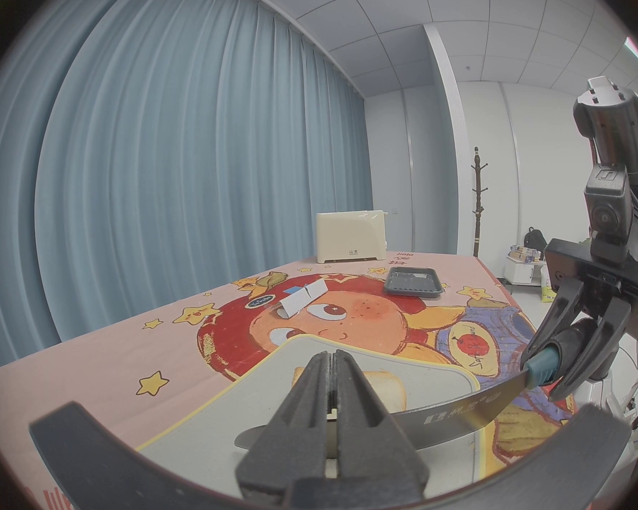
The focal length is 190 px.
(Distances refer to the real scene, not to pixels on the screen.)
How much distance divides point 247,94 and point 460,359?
4.656 ft

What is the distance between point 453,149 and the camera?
1241 millimetres

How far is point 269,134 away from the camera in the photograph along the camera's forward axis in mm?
1071

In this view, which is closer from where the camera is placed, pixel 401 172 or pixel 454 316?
pixel 454 316

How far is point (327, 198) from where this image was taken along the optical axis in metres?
1.718

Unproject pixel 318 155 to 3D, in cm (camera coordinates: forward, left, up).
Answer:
(154.7, 1.3, 89.1)

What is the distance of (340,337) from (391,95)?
3504 millimetres

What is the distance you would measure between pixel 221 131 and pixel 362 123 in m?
2.466

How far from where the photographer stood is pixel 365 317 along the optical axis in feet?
0.793

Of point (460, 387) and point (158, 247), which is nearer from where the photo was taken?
point (460, 387)

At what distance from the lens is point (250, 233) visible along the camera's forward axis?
102.3 cm

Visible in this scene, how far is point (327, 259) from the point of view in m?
0.575

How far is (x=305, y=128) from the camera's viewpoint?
1364 millimetres

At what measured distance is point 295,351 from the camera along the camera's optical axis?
179mm

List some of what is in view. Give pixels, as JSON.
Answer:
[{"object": "blade", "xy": [456, 412]}]

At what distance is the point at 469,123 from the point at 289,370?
2975 millimetres

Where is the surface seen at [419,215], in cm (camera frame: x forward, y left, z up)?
(250.6, -147.9, 58.7)

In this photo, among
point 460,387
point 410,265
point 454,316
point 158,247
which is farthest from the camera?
point 158,247
